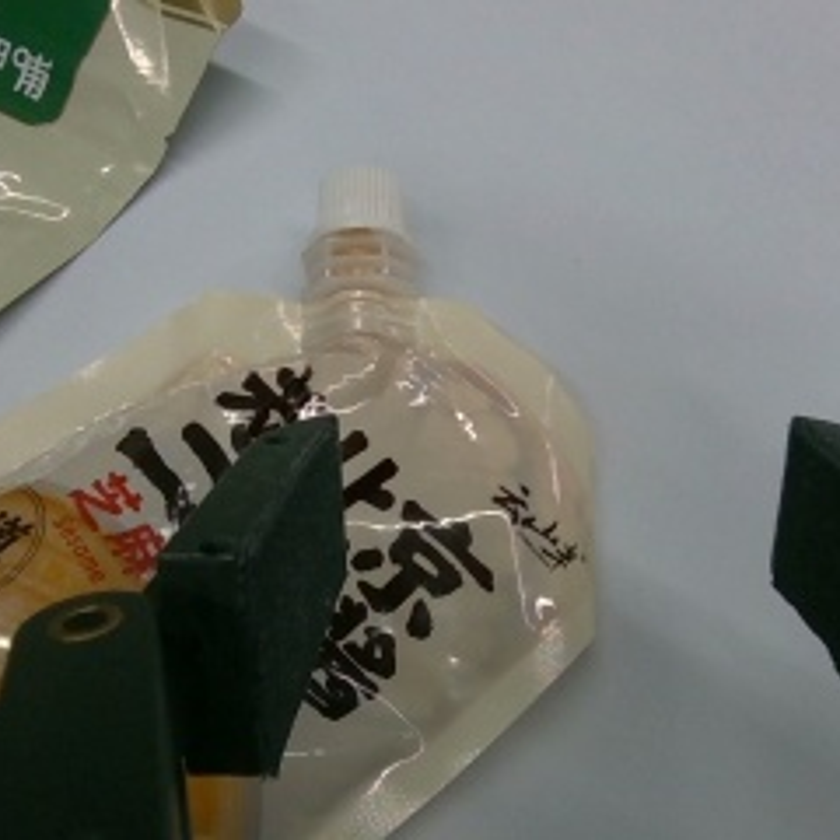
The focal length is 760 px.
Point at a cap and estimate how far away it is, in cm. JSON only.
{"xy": [358, 187], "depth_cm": 17.0}
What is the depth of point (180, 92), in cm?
16.5
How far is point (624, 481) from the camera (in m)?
0.142
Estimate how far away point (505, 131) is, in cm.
18.7
